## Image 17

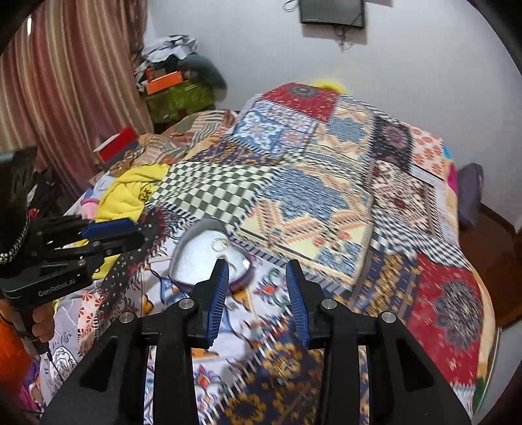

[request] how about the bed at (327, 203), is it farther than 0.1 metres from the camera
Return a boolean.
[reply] True
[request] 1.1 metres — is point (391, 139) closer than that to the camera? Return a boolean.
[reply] True
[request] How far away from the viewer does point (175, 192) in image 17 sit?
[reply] 0.360 metres.
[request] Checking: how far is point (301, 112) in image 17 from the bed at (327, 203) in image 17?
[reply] 0.415 metres.
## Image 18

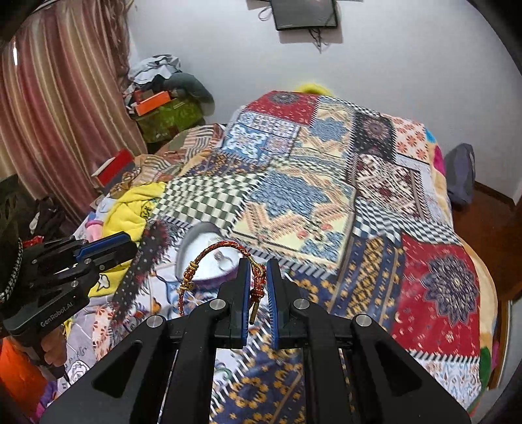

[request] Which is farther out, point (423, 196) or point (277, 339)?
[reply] Point (423, 196).
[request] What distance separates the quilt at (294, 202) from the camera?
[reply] 0.305 metres.
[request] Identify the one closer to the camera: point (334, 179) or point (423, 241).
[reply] Point (423, 241).
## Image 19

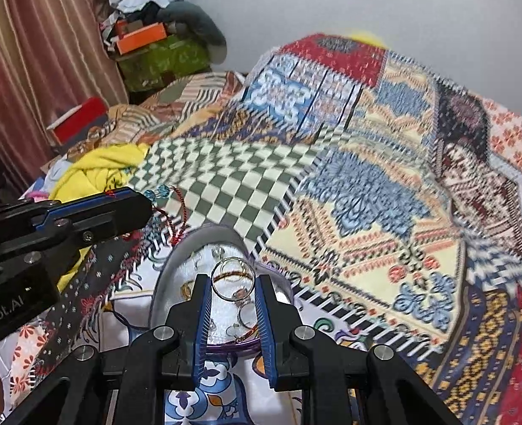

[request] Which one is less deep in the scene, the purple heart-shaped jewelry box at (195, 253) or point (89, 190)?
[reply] The purple heart-shaped jewelry box at (195, 253).
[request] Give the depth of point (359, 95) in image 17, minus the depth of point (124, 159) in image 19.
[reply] 0.574 metres.
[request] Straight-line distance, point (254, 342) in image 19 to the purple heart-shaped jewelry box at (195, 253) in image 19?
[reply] 0.084 metres.
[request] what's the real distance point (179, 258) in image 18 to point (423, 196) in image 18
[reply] 0.555 metres.
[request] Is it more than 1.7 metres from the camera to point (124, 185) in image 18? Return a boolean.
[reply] False
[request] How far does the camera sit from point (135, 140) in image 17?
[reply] 0.998 metres.
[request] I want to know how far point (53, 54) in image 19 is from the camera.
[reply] 1.009 metres.
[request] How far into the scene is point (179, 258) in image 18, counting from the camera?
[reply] 0.264 metres.
